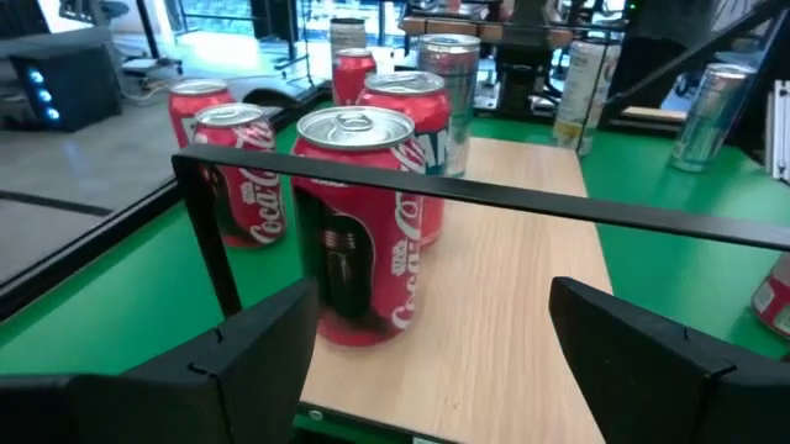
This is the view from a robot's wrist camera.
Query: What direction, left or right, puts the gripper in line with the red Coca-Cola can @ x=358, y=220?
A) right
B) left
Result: B
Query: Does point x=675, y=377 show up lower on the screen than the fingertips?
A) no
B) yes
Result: B
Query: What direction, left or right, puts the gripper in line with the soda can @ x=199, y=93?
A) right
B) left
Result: B
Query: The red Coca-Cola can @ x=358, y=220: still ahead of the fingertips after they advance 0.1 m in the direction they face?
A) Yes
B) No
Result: B
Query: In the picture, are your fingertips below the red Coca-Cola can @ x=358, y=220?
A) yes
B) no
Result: A
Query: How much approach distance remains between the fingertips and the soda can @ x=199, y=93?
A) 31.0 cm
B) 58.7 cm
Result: A
